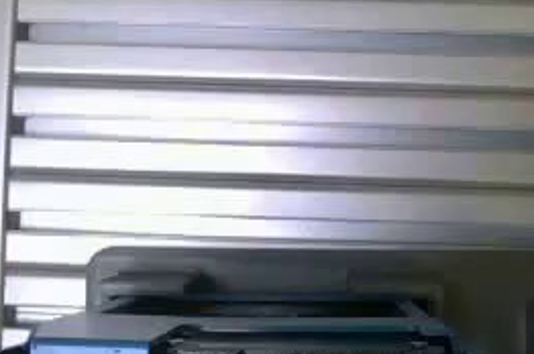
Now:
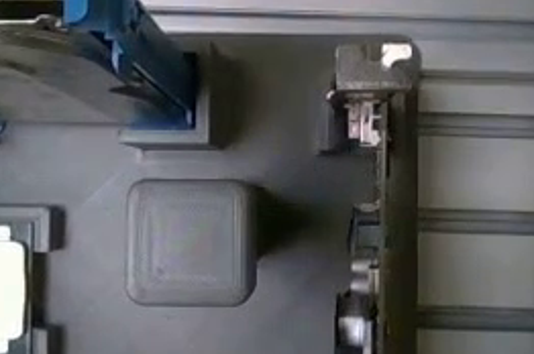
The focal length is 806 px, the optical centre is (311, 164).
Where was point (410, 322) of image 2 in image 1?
out of view
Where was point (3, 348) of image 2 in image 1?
out of view
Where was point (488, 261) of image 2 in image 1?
out of view
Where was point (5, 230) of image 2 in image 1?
out of view
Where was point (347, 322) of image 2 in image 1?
out of view
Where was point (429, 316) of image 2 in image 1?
out of view
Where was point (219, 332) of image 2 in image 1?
out of view
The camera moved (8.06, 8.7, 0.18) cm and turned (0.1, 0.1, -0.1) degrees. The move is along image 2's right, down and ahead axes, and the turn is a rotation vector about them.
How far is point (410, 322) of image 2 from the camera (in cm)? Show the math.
In image 1: out of view, so can't triangulate
Depth ≈ 31.5 cm
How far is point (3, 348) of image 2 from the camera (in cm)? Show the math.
In image 1: out of view, so can't triangulate
Depth ≈ 30.1 cm
